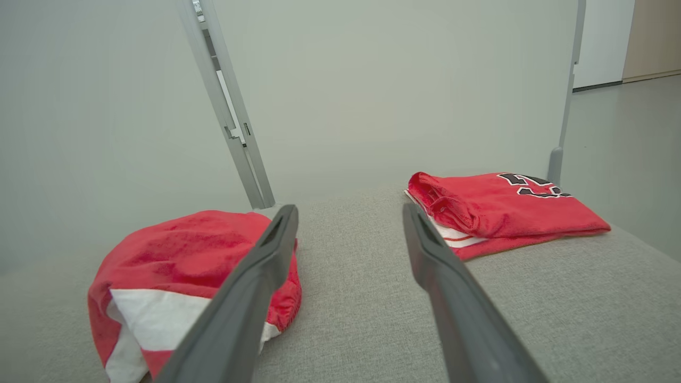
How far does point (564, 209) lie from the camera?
32.3cm

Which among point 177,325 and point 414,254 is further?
point 177,325

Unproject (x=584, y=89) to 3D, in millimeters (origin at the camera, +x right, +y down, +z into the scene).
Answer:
(2619, -1088, 2700)

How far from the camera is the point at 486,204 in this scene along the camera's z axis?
1.112 feet

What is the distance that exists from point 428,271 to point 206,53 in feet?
2.572

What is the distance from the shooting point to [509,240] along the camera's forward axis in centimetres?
30.3

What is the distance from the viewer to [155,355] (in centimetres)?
16.3

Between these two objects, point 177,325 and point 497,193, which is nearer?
point 177,325

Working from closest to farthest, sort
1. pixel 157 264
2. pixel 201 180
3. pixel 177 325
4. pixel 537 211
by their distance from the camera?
pixel 177 325 → pixel 157 264 → pixel 537 211 → pixel 201 180

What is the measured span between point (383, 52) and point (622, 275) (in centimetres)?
66.4

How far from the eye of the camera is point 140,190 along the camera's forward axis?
30.75 inches

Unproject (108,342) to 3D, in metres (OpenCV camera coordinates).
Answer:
(-0.197, 0.130, 0.213)

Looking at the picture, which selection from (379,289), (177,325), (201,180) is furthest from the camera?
(201,180)

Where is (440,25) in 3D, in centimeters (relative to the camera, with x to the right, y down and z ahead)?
(26.8, -44.0, 68.7)

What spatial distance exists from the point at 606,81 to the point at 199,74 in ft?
12.505

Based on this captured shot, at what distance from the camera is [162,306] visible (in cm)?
17.3

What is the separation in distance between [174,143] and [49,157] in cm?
36.9

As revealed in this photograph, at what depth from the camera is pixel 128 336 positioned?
0.686ft

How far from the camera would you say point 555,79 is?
77.3 cm

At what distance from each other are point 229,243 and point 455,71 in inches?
29.78

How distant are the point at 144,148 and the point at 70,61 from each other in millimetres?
271

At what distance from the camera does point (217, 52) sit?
66.4cm

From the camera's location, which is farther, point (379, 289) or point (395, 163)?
point (395, 163)
